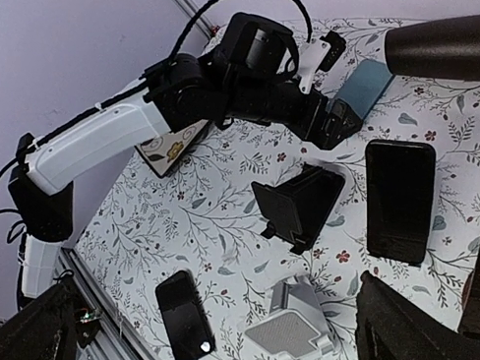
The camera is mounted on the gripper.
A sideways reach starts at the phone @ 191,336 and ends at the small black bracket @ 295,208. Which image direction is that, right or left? Right.
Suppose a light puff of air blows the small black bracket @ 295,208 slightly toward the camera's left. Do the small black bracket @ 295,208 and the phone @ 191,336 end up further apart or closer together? Closer together.
